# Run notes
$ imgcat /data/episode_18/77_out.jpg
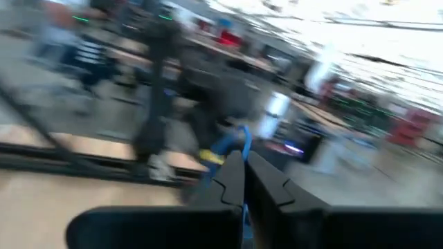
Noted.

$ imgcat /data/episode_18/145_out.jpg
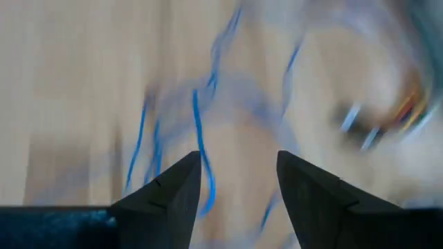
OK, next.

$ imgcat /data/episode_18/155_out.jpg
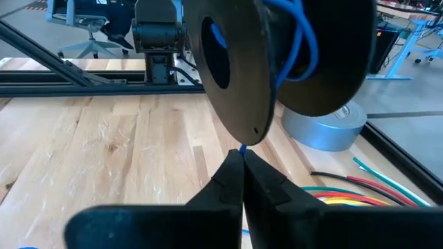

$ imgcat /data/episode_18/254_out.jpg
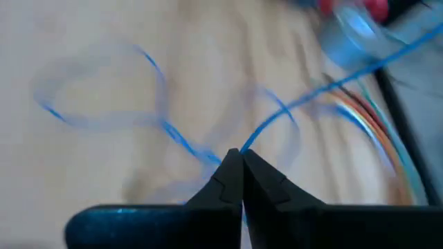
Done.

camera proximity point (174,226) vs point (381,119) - point (174,226)
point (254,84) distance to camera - 31.7 centimeters
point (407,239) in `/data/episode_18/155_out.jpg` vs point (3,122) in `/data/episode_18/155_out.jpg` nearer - point (407,239) in `/data/episode_18/155_out.jpg`
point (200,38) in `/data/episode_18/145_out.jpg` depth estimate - 28.6 centimeters
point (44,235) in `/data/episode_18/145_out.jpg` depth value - 3.4 centimeters
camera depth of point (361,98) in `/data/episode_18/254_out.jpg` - 40.9 centimeters
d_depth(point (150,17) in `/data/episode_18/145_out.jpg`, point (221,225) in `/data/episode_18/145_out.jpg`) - 5.9 centimeters
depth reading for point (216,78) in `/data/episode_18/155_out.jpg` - 9.2 centimeters
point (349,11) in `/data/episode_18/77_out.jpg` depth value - 400.6 centimeters
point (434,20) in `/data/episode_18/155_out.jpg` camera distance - 248.4 centimeters
